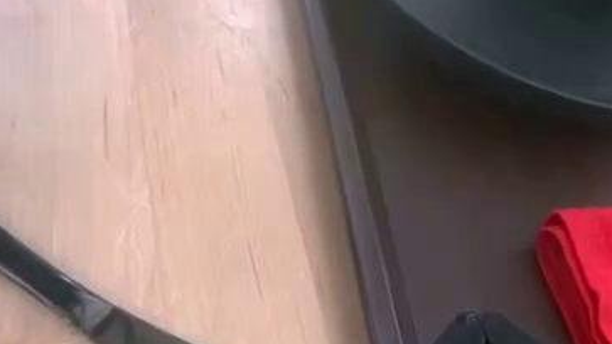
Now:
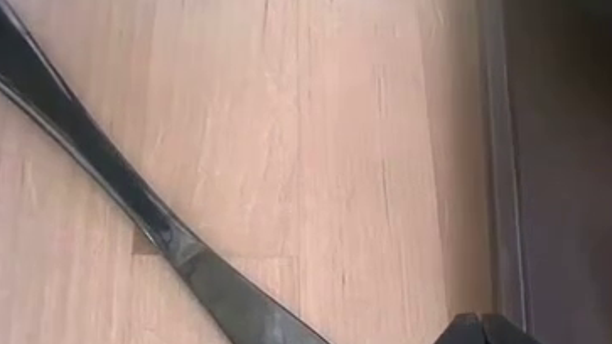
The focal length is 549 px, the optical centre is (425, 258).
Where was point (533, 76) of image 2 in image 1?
[388, 133]
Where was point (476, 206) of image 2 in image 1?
[351, 267]
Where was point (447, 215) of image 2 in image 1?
[323, 282]
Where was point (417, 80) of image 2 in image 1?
[273, 157]
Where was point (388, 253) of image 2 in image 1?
[267, 333]
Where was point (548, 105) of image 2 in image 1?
[408, 157]
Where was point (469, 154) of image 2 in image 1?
[337, 218]
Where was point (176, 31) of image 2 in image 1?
[9, 154]
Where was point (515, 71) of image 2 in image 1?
[369, 131]
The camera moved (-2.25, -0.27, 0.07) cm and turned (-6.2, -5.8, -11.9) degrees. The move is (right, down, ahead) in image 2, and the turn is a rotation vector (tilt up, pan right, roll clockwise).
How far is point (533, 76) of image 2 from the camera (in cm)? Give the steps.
Same point in image 1: (388, 133)
Lens distortion: small
Without the rotation = (388, 133) rotated by (6.2, 5.8, 11.9) degrees = (477, 70)
Disparity in x = 477 - 533 = -56 px
Pixels from centre = 477 - 425 = 52 px
Depth = (focal length × move right - pixels from centre × move ahead) / disparity = (549 × (-2.25) - 52 × 0.07) / (-56) = (-1235.25 - 3.64) / (-56) = -1238.89 / (-56) = 22.1 cm
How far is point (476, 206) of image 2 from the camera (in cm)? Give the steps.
Same point in image 1: (351, 267)
Lens distortion: small
Without the rotation = (351, 267) rotated by (6.2, 5.8, 11.9) degrees = (412, 198)
Disparity in x = 412 - 476 = -64 px
Pixels from centre = 412 - 425 = -13 px
Depth = (focal length × move right - pixels from centre × move ahead) / disparity = (549 × (-2.25) - (-13) × 0.07) / (-64) = (-1235.25 - (-0.91)) / (-64) = -1234.34 / (-64) = 19.3 cm
